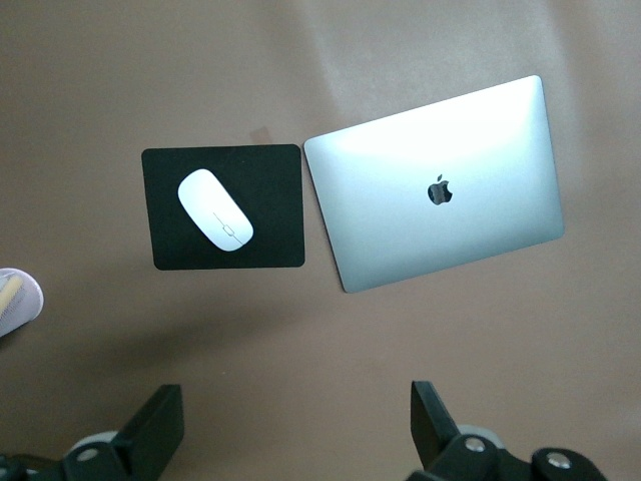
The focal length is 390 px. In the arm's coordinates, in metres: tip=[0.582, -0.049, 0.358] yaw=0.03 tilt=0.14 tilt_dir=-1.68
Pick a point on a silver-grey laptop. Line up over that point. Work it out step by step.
Silver-grey laptop: at (441, 195)
Where the gripper would land: (320, 231)
Offset right in the image ≈ 0.157 m
Offset up in the image ≈ 0.045 m
Image right, in the arm's axes = (cos(yaw), sin(yaw)) = (cos(0.03), sin(0.03)) = (1.000, 0.030)
Image up, in the arm's axes = (-sin(yaw), cos(yaw)) = (-0.030, 1.000)
Move = offset right * image right + offset up * image up = 0.157 * (1.000, 0.030) + 0.045 * (-0.030, 1.000) = (0.156, 0.050) m
New position = tip + move = (0.582, -0.049) + (0.156, 0.050) = (0.738, 0.001) m
Distance to move = sqrt(0.156^2 + 0.050^2) = 0.164 m
Lined up before moving (within 0.02 m)? 0.164 >= 0.02, so no
